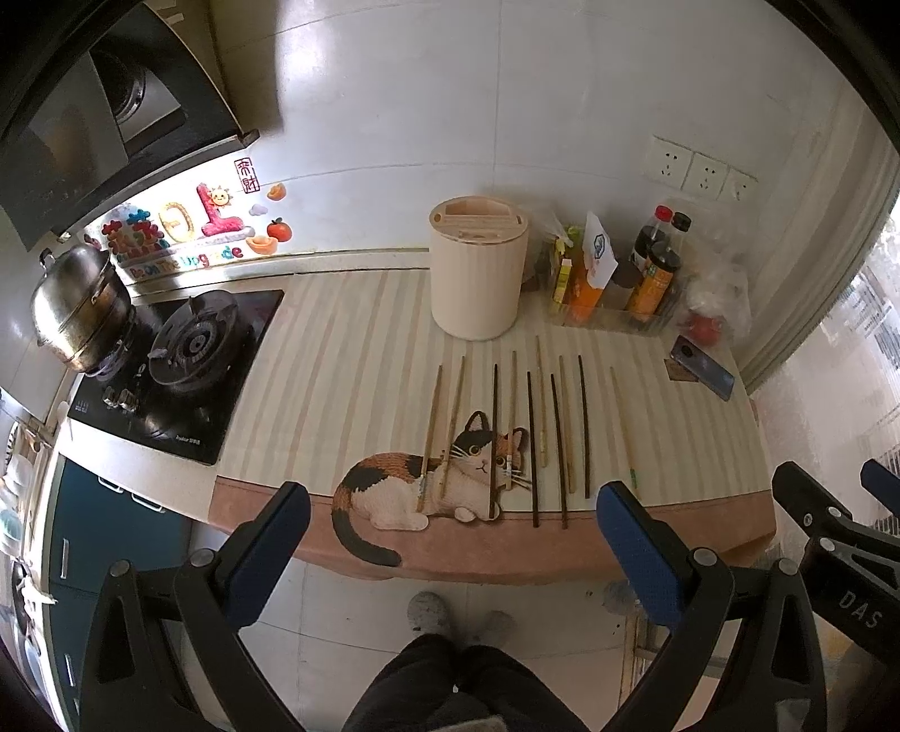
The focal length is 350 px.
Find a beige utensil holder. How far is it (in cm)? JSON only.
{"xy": [479, 235], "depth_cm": 35.2}
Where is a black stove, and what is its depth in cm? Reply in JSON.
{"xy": [167, 389], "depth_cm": 43.1}
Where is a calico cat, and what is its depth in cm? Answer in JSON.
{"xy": [379, 486], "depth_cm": 37.0}
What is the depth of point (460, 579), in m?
0.354
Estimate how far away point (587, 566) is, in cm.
32.8
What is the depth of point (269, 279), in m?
0.561
